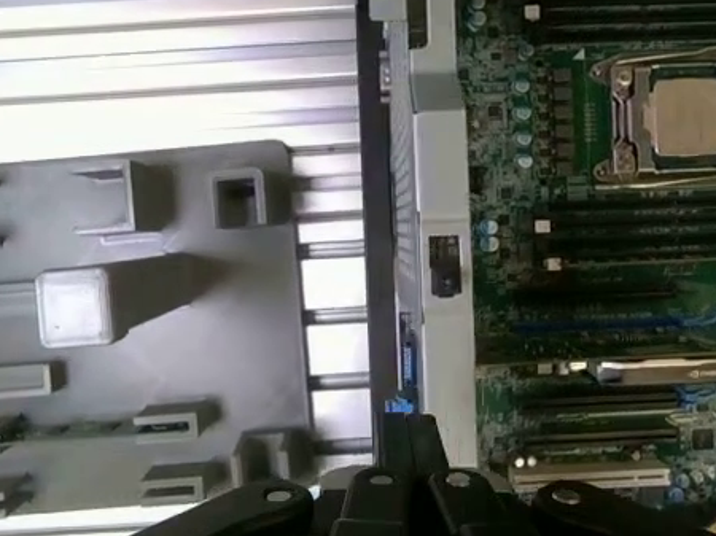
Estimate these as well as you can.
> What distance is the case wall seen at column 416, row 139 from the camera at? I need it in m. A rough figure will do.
The depth is 0.20 metres.
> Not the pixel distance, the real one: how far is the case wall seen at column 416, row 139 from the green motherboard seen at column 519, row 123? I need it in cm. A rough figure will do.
It comes to 17 centimetres.
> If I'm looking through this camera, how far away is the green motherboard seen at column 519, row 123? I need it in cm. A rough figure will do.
Somewhere near 35 centimetres.
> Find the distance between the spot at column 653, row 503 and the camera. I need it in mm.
Roughly 357 millimetres.
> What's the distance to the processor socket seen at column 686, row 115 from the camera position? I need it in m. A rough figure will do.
About 0.34 metres from the camera.
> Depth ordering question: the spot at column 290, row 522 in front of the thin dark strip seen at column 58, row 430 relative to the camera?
Yes
